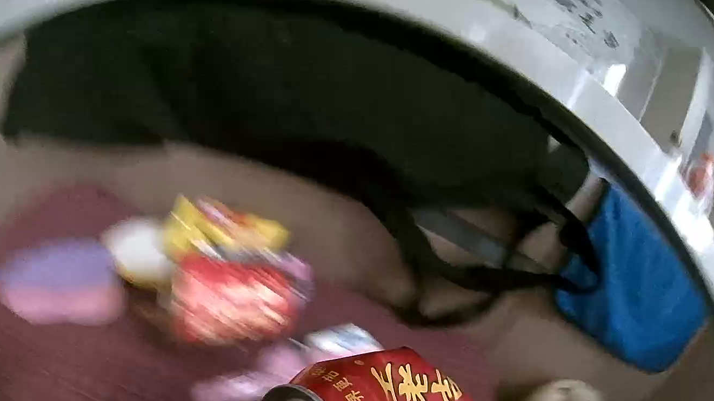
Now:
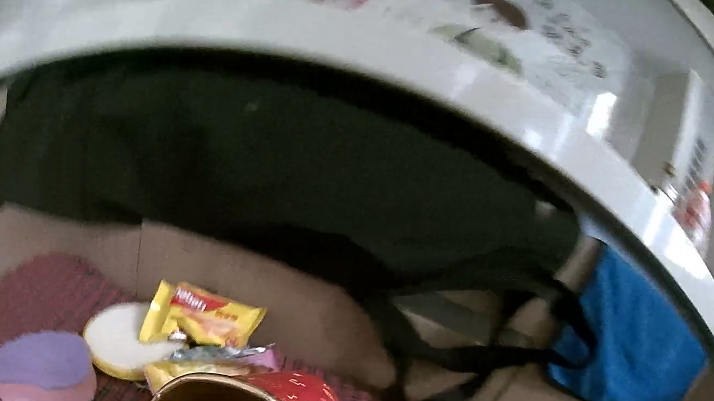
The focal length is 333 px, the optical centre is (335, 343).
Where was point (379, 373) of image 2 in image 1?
[397, 289]
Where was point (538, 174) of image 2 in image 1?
[550, 115]
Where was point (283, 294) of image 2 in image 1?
[305, 212]
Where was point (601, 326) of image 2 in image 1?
[606, 260]
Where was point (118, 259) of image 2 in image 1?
[138, 188]
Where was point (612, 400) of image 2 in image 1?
[615, 337]
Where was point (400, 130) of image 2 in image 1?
[420, 64]
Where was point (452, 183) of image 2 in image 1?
[467, 112]
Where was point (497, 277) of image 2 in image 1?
[509, 200]
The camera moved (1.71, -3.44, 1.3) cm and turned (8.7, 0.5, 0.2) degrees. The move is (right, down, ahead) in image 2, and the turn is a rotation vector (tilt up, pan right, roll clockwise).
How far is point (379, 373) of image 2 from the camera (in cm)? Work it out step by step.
Same point in image 1: (397, 289)
Lens distortion: small
Corrected for the turn = (397, 289) rotated by (-8.7, -0.5, -0.2) degrees = (393, 340)
Parallax in y = 340 - 373 = -33 px
Pixels from centre = 340 - 343 = -3 px
Depth = (focal length × move down - pixels from centre × move ahead) / parallax = (333 × (-3.44) - (-3) × 1.3) / (-33) = (-1145.52 - (-3.9)) / (-33) = -1141.62 / (-33) = 34.6 cm
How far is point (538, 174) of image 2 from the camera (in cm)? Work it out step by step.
Same point in image 1: (550, 115)
Lens distortion: too large to triangulate
Depth by eye ≈ 22.9 cm
